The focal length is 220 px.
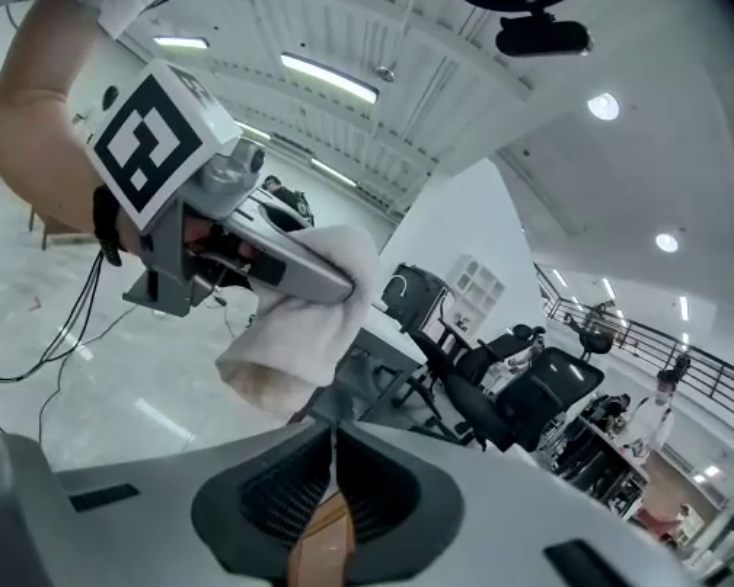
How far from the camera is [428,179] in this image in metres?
2.846

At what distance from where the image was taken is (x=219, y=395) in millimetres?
907

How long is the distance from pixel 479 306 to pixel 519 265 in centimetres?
101.7

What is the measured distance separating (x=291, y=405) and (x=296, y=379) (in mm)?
26

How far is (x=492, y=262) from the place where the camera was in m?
3.346

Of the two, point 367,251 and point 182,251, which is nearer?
point 182,251

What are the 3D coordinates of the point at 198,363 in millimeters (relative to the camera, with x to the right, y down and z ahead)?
(-947, 395, 987)

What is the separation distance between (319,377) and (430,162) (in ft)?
11.021

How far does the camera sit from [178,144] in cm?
6.7

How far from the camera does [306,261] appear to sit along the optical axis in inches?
5.19

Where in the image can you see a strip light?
(331, 77)

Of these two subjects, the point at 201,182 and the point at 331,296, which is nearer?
the point at 201,182

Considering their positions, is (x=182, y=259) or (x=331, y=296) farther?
(x=331, y=296)

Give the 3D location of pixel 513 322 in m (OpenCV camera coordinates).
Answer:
(2.637, 0.483, 3.655)

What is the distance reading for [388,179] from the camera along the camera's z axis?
13.586ft

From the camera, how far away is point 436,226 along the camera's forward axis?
2.936 m

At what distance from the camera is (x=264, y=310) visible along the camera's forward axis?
15.0 cm

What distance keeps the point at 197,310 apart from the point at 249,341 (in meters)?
1.721
